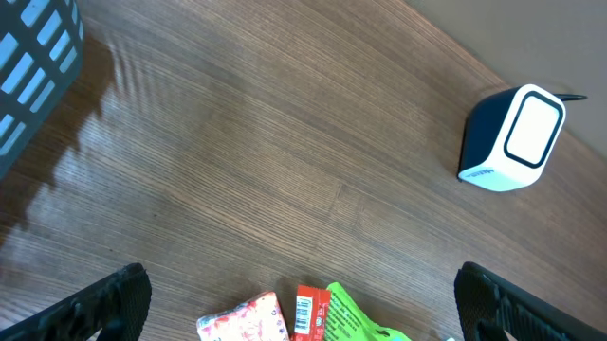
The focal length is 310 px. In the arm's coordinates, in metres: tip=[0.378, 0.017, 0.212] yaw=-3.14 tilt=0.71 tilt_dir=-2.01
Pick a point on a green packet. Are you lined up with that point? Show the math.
Green packet: pixel (351, 326)
Going straight down, the gripper lands at: (224, 240)
Error right in the picture: about 0.129 m
Error up in the picture: about -0.086 m
Picture right, in the arm's axes = (cos(yaw), sin(yaw)) = (cos(-3.14), sin(-3.14)) = (-1.000, -0.002)
Picture up, in the arm's axes = (-sin(yaw), cos(yaw)) = (0.002, -1.000)
Move = error right * picture right + error up * picture up = 0.129 * (-1.000, -0.002) + (-0.086) * (0.002, -1.000) = (-0.129, 0.086) m
New position = tip + move = (0.378, 0.017) + (-0.129, 0.086) = (0.249, 0.103) m
Length of the move = sqrt((-0.129)^2 + 0.086^2) = 0.155 m
Lined up (within 0.02 m)? 0.155 >= 0.02, so no
